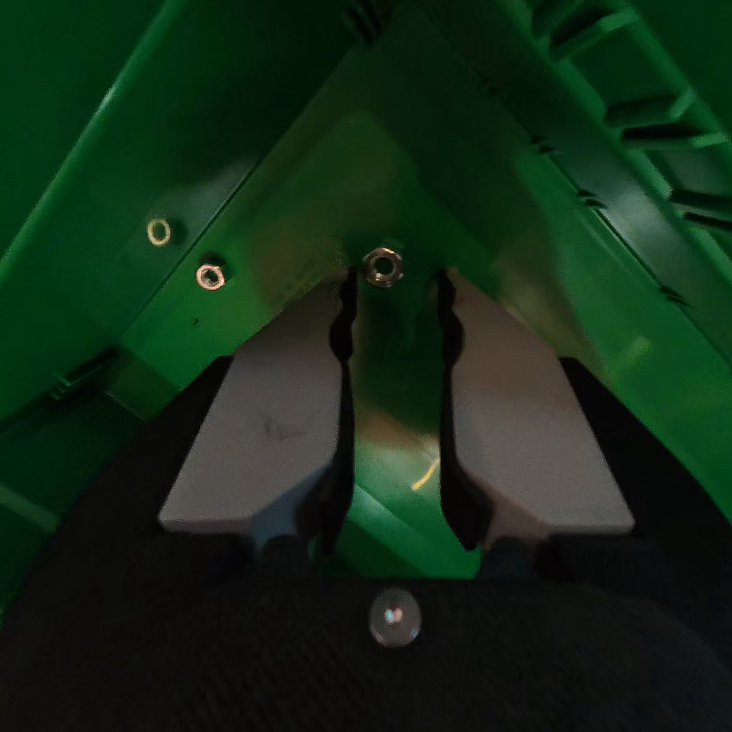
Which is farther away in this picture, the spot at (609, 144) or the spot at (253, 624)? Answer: spot at (609, 144)
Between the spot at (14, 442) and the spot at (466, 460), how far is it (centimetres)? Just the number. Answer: 16.0
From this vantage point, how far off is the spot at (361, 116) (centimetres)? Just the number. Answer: 13.0
